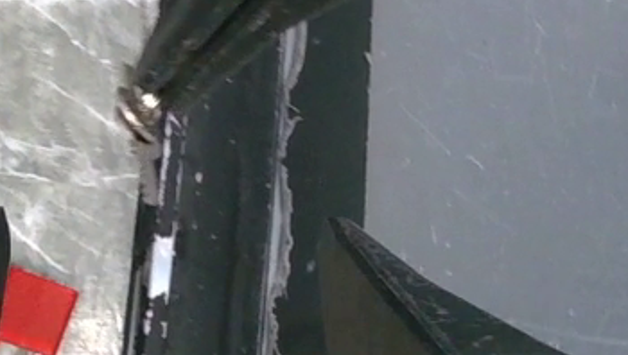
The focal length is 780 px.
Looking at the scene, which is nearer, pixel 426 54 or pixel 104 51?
pixel 104 51

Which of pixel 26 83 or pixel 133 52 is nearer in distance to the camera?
pixel 26 83

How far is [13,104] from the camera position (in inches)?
13.34

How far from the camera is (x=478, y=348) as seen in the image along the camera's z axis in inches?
3.55

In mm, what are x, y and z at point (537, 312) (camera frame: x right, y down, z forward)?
(130, 80, 490)

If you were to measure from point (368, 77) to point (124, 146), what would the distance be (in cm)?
14.8

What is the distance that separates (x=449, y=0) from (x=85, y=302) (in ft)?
0.922

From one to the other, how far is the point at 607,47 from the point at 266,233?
29.1cm

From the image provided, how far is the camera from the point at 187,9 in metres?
0.151

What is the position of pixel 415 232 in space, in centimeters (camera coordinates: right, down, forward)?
(5.4, 3.0, 44.7)

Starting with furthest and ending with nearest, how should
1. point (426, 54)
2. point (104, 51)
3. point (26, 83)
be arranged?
point (426, 54) → point (104, 51) → point (26, 83)

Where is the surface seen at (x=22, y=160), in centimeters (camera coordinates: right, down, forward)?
(-13.3, -0.8, 33.9)

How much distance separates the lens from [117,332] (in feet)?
1.166

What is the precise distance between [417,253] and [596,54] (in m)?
0.206

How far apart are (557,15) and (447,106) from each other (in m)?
0.118

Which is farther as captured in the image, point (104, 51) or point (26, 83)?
point (104, 51)

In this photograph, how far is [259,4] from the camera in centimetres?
14.6

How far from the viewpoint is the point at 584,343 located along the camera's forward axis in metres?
0.509

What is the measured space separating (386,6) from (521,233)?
0.159 meters

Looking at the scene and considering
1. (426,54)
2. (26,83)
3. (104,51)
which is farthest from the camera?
(426,54)

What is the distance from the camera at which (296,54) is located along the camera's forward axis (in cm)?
41.6

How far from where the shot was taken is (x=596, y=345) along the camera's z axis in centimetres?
51.4

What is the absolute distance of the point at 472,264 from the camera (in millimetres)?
467
